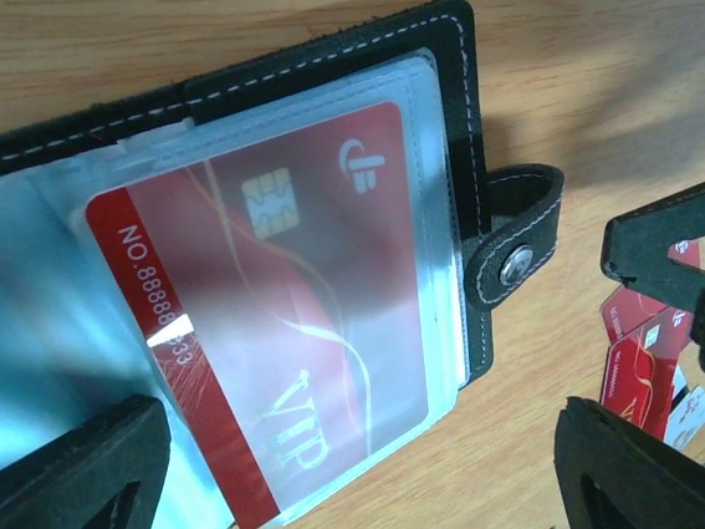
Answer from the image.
How wide is the red VIP card at (260, 260) from the gripper's point of view? Answer: around 2 inches
Tell which is farther away: the white card at (694, 410) or the red VIP card at (260, 260). Answer: the white card
